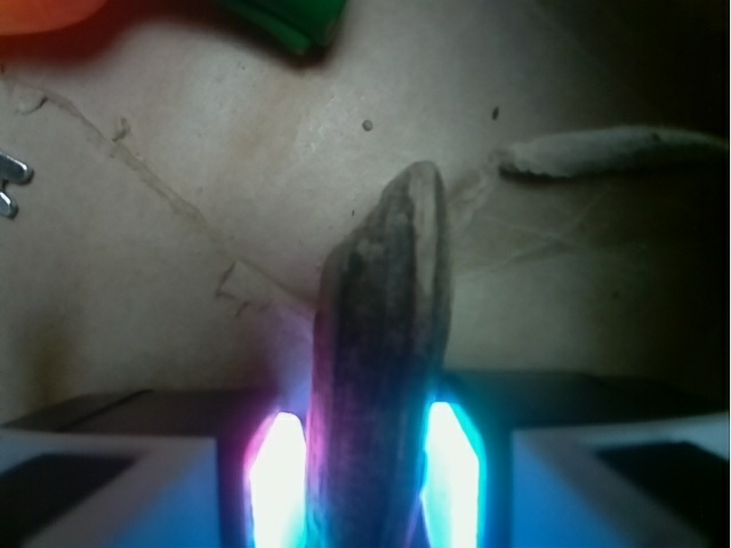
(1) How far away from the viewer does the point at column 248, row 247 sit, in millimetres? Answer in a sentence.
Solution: From the viewpoint of this photo, the point at column 248, row 247 is 60 millimetres away.
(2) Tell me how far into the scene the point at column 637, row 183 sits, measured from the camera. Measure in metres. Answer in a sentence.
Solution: The point at column 637, row 183 is at a depth of 0.059 metres.
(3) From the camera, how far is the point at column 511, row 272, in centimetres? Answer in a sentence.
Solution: Looking through the camera, the point at column 511, row 272 is about 6.0 centimetres away.
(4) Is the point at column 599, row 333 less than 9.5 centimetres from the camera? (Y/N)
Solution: Y
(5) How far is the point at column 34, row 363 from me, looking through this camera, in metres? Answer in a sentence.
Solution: Seen from the camera, the point at column 34, row 363 lies at a depth of 0.059 metres.
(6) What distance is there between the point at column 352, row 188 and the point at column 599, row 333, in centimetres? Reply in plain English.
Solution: Straight-line distance, the point at column 352, row 188 to the point at column 599, row 333: 4.8 centimetres.
